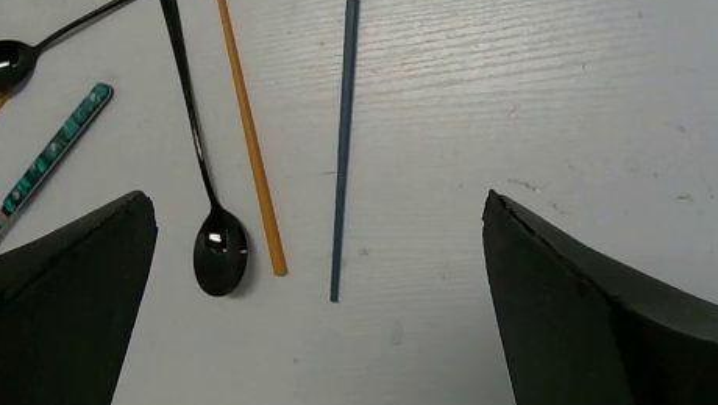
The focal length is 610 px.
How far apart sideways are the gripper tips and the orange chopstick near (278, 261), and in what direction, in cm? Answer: left: 3.5
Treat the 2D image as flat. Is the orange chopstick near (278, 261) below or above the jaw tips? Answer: below
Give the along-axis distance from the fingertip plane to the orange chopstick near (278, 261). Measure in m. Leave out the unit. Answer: 0.100
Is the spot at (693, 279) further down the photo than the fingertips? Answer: yes
